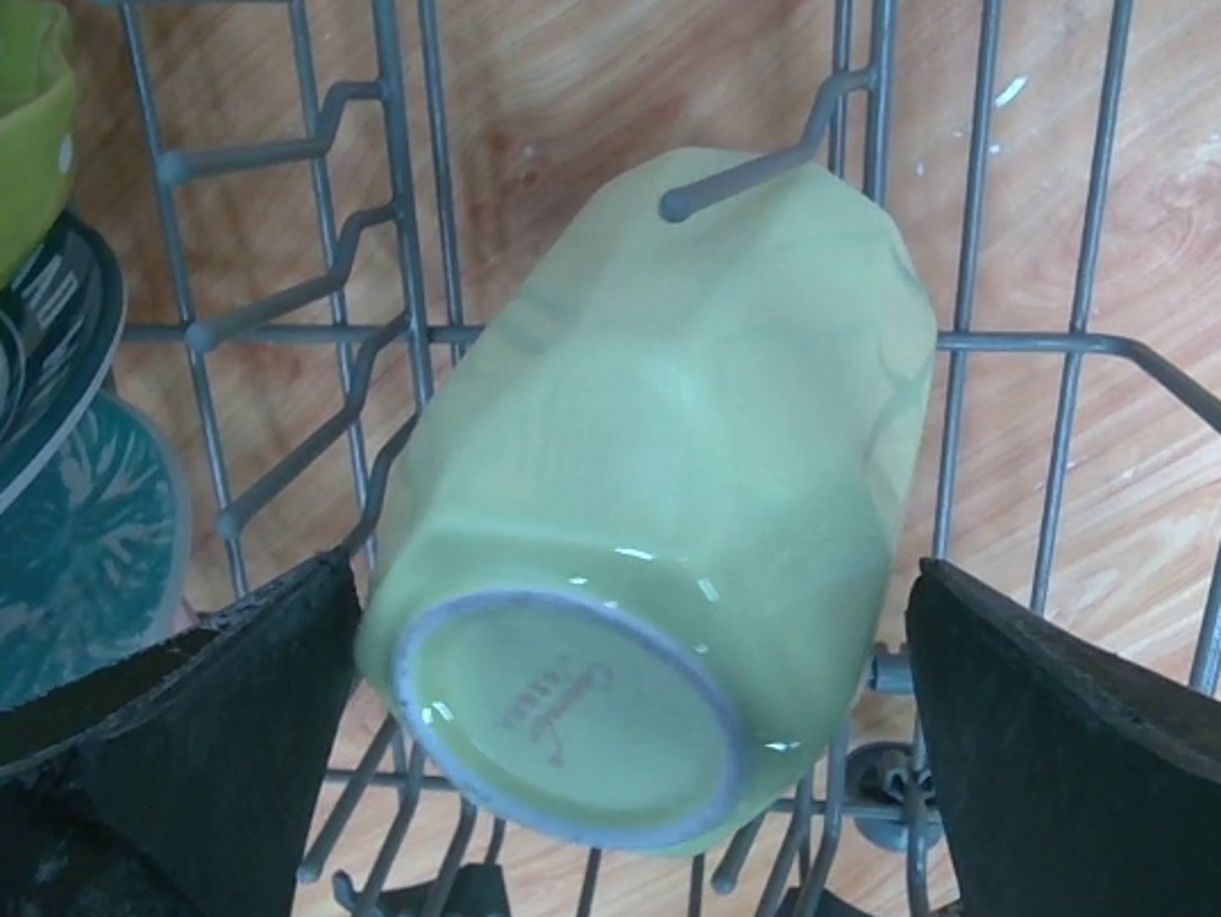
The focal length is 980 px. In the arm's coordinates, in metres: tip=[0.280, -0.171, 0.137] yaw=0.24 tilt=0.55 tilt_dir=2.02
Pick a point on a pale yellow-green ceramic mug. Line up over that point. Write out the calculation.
Pale yellow-green ceramic mug: pixel (661, 493)
Where the gripper would land: (632, 570)
Offset right in the image ≈ 0.007 m
Offset up in the image ≈ 0.025 m
Image right, in the arm's axes = (cos(yaw), sin(yaw)) = (cos(0.24), sin(0.24)) = (0.971, 0.238)
Image up, in the arm's axes = (-sin(yaw), cos(yaw)) = (-0.238, 0.971)
Move = offset right · image right + offset up · image up = 0.007 · (0.971, 0.238) + 0.025 · (-0.238, 0.971) = (0.001, 0.026) m
New position = tip + move = (0.280, -0.171) + (0.001, 0.026) = (0.281, -0.145) m
Length of the move = √(0.001² + 0.026²) = 0.026 m
Lined up already (within 0.02 m)? 0.026 ≥ 0.02, so no
